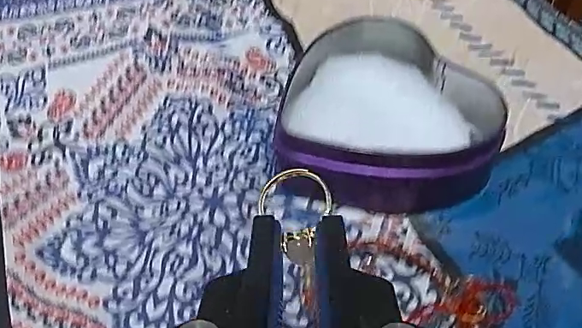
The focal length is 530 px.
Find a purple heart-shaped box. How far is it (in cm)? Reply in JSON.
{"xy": [373, 181], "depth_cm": 20.4}
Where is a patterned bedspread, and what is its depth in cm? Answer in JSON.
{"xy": [22, 53], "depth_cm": 24.7}
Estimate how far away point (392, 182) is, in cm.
20.4
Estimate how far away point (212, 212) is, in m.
0.205
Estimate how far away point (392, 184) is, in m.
0.204
